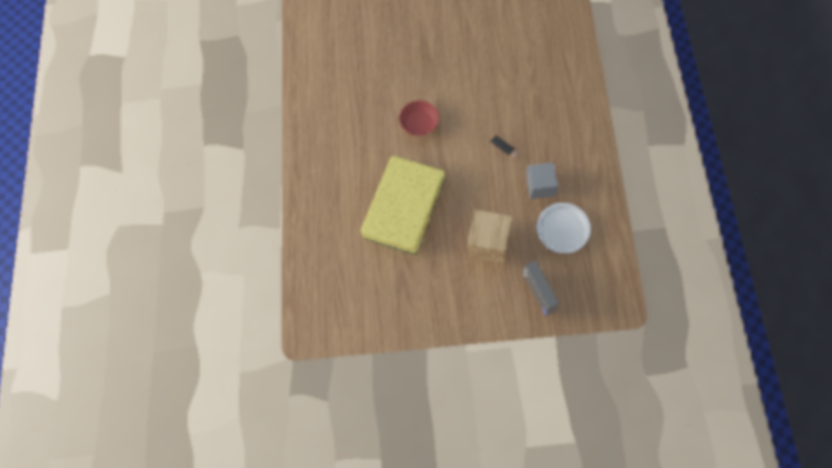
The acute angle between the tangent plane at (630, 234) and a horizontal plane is 2°.
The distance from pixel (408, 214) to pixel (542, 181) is 16 centimetres.
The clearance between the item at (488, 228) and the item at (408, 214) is 5 centimetres.
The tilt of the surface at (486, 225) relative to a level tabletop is 0°.
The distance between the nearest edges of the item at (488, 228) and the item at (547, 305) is 3 centimetres.
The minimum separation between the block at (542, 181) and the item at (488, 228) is 5 centimetres.
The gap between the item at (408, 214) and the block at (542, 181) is 10 centimetres.
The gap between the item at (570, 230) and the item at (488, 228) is 3 centimetres.
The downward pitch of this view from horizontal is 69°.
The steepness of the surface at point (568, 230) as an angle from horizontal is 0°.
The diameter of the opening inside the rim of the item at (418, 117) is 5 centimetres.
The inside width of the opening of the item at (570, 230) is 6 centimetres.
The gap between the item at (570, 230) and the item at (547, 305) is 3 centimetres.
